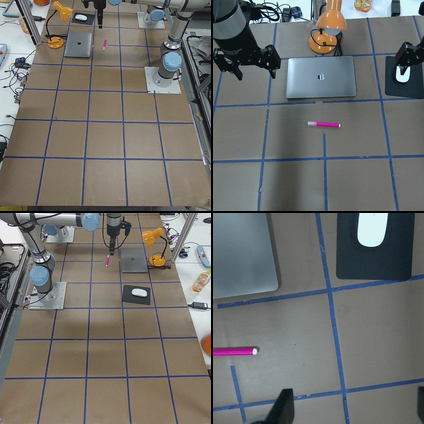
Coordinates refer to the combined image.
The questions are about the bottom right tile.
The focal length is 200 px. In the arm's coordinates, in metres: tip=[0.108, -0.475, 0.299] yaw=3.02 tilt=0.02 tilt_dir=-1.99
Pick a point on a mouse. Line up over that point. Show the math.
Mouse: at (372, 230)
Where the gripper would land: (344, 333)
Error right in the image: about 0.063 m
Error up in the image: about 0.220 m
Image right, in the arm's axes = (cos(yaw), sin(yaw)) = (cos(3.02), sin(3.02)) = (-0.993, 0.121)
Image up, in the arm's axes = (-sin(yaw), cos(yaw)) = (-0.121, -0.993)
Move = error right * image right + error up * image up = 0.063 * (-0.993, 0.121) + 0.220 * (-0.121, -0.993) = (-0.089, -0.211) m
Target = tip + move = (0.108, -0.475) + (-0.089, -0.211) = (0.019, -0.686) m
Length of the move = sqrt((-0.089)^2 + (-0.211)^2) = 0.229 m
Already lined up (within 0.02 m)? 0.229 >= 0.02, so no
